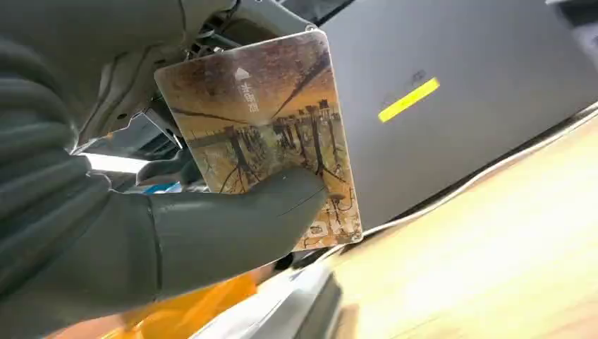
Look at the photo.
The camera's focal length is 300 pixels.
The distance between the lens and the point at column 333, row 33 is fourteen inches.
